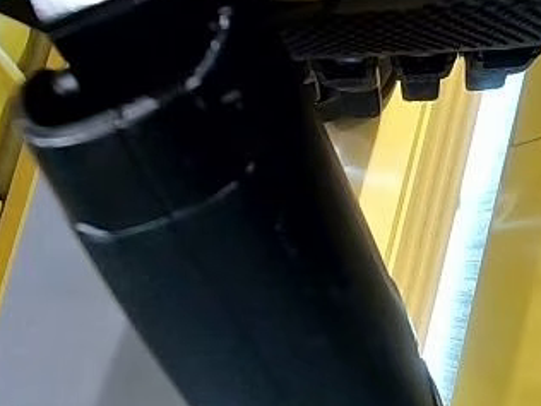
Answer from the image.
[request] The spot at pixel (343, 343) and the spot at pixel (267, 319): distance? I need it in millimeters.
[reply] 12 mm
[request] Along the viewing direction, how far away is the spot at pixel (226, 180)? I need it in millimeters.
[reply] 64 mm
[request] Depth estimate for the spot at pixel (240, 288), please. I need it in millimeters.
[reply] 70 mm
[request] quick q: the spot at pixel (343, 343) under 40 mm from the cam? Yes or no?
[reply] No
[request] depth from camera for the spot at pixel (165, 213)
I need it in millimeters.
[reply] 66 mm
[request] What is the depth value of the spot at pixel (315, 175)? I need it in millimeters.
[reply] 70 mm
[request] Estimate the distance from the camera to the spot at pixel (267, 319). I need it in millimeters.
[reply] 72 mm
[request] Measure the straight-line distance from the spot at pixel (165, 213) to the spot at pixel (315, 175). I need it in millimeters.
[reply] 20 mm
